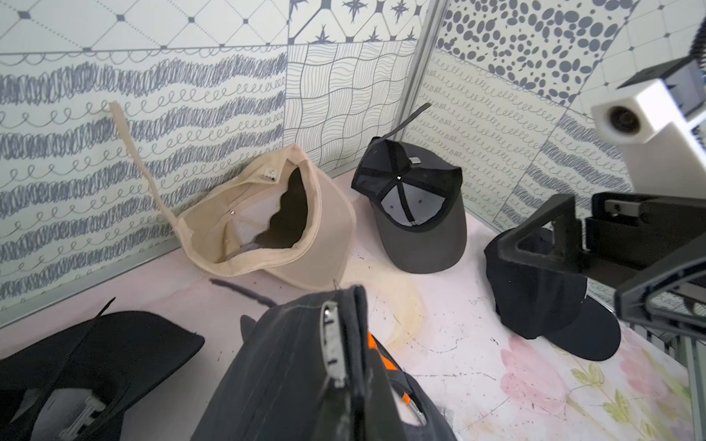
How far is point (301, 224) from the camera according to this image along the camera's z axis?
491 millimetres

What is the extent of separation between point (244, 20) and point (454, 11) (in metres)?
0.489

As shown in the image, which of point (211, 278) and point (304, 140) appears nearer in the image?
point (211, 278)

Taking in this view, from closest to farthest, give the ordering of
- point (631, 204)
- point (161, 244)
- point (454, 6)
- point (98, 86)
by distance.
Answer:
1. point (631, 204)
2. point (98, 86)
3. point (161, 244)
4. point (454, 6)

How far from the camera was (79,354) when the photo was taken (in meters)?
0.319

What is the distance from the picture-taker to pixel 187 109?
14.97 inches

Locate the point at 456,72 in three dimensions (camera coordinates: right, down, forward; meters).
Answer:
(0.247, -0.332, 0.670)

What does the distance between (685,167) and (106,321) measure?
1.788 ft

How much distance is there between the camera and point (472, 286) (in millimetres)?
533

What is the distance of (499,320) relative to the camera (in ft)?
1.621

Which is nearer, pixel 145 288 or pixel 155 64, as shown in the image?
pixel 155 64

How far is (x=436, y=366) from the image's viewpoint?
41.7cm

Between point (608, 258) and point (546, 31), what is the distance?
0.499 metres

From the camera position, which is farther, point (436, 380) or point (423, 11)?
point (423, 11)

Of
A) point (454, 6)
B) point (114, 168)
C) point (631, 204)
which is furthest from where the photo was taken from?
point (454, 6)

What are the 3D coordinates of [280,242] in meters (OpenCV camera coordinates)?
(-0.118, 0.032, 0.480)

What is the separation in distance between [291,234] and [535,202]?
55.6 cm

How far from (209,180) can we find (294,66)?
0.727ft

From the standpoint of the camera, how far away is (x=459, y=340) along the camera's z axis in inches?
17.82

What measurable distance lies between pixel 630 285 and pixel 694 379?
606mm

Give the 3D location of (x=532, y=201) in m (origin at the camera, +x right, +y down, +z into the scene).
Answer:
(0.418, -0.044, 0.662)

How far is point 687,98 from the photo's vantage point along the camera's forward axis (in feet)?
0.540

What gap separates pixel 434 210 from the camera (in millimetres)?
602
